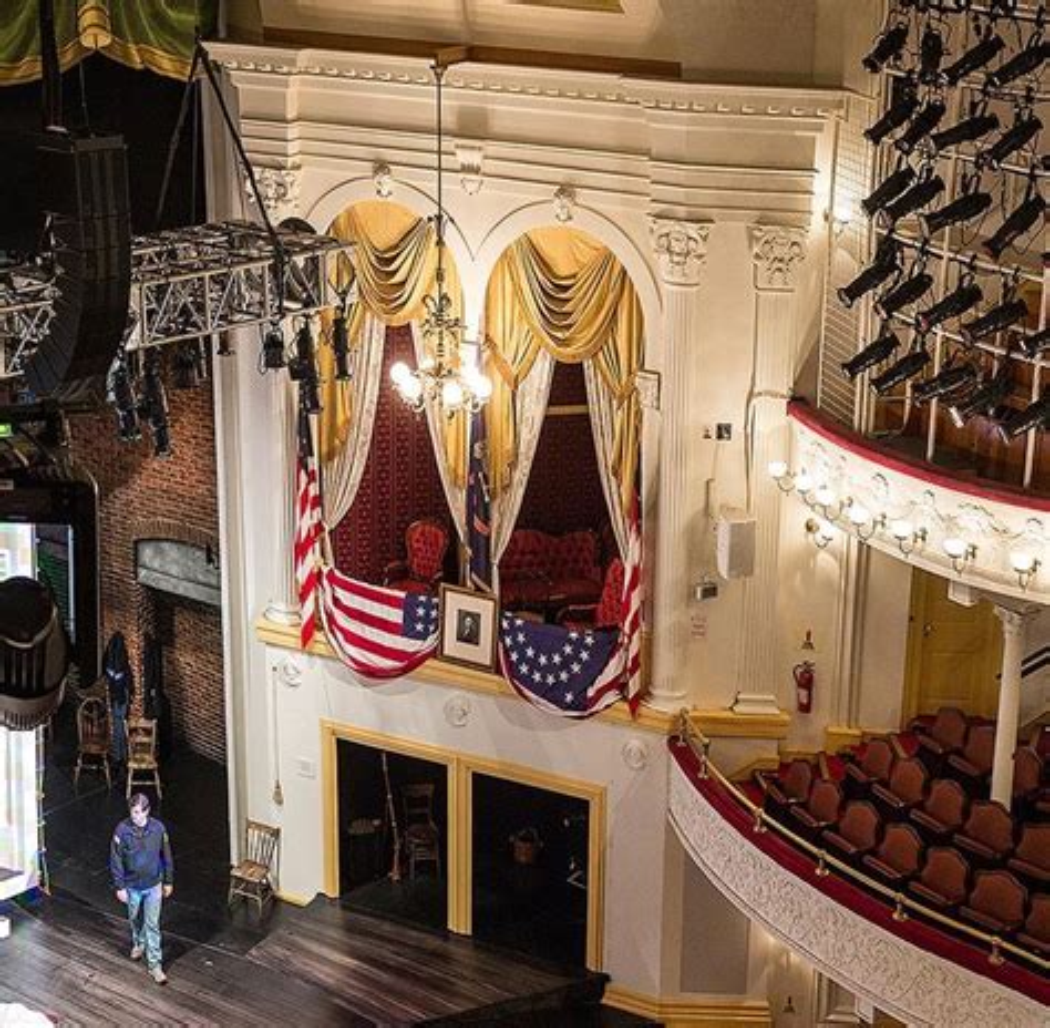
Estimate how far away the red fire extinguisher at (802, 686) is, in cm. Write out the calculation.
Endpoints: (803, 660), (803, 714)
True span ≈ 40.3 cm
Span in pixels = 714 - 660 = 54 px
Focal length ≈ 2090 px
Depth = focal length · true span / span in pixels = 2090 · 40.3 / 54 = 1559.8 cm
